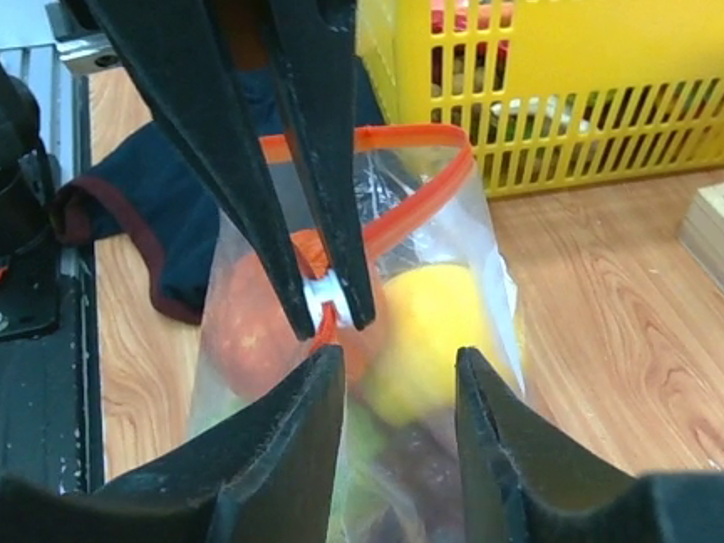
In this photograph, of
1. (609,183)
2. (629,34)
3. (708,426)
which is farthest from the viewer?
(609,183)

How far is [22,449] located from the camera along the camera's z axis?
0.407 m

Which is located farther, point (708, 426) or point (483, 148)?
point (483, 148)

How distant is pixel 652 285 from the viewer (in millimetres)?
482

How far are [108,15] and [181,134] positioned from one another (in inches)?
1.07

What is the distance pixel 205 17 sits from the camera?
122 millimetres

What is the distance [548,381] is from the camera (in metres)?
0.427

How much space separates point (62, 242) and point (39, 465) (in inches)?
7.31

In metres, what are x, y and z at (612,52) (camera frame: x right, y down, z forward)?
(0.176, -0.154, 0.442)

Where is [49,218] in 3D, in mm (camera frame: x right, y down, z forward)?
(-237, -40, 519)

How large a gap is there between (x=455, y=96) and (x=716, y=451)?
11.37 inches

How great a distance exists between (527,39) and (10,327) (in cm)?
39.7

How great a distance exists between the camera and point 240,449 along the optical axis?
0.088 m

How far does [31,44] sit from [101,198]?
0.323m

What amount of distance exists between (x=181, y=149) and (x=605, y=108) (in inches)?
16.65

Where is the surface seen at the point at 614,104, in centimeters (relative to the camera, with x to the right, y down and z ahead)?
(19.3, -12.8, 48.1)

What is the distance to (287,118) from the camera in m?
0.143

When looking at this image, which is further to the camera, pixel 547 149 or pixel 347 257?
pixel 547 149

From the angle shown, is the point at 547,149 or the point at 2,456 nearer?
the point at 2,456

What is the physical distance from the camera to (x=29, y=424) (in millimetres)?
418

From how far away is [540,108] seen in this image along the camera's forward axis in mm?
470

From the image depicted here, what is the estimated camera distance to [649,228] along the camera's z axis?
52.4 centimetres

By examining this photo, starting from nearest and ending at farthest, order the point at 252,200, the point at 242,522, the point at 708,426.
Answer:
the point at 242,522
the point at 252,200
the point at 708,426
